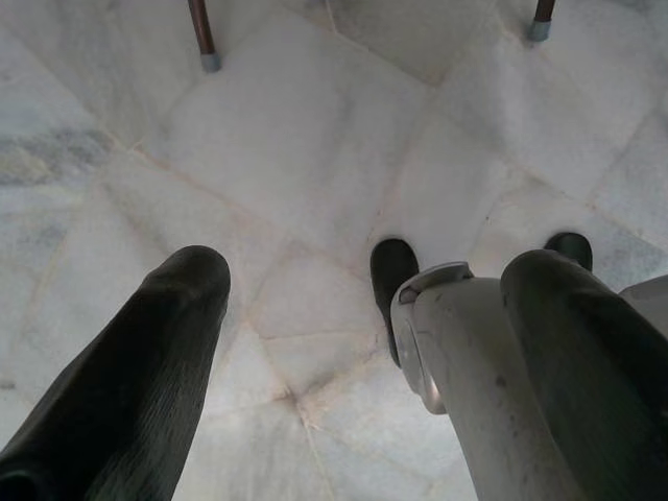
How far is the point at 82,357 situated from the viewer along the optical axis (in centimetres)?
6.3

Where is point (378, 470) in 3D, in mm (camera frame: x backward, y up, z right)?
(-618, -326, 59)

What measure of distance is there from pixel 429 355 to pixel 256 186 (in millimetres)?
438

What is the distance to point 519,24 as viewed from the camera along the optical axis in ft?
1.866

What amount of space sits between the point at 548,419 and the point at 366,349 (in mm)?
538

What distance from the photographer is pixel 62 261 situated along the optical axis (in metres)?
0.620

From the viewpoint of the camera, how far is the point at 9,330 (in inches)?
24.82

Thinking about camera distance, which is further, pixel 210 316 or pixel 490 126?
pixel 490 126

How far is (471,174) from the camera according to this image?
58.7 cm

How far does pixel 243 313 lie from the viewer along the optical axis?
0.614 m

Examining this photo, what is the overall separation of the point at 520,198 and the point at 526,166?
0.046 metres

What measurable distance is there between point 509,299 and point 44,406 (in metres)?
0.093

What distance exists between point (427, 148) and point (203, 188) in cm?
32.5

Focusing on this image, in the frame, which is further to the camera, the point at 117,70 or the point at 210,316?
the point at 117,70

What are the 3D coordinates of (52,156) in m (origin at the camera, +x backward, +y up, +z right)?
(-0.609, 0.139, -0.421)

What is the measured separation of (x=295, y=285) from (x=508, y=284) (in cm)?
51.8

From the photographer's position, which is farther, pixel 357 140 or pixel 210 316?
pixel 357 140

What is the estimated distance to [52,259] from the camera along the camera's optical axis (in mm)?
621

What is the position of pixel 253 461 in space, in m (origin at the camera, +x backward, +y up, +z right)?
(-0.626, -0.319, -0.129)

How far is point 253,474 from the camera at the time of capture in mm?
627

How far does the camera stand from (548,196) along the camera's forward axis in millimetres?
585
